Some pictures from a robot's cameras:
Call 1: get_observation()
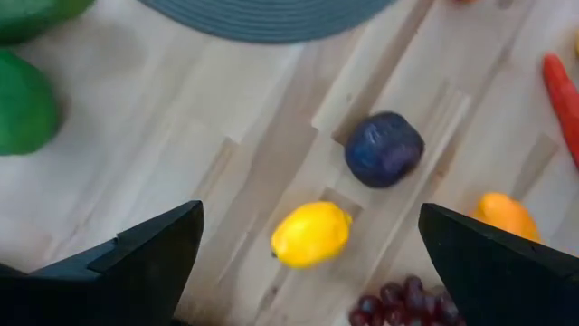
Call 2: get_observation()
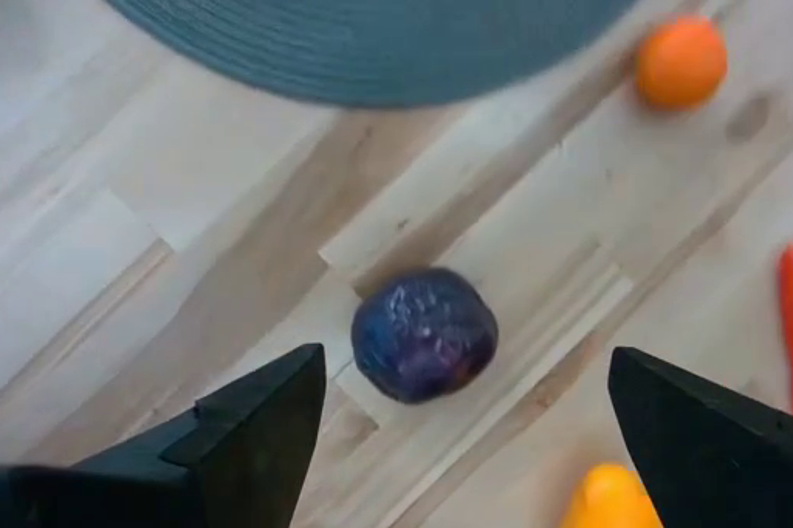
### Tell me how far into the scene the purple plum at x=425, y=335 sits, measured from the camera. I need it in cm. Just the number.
20.9

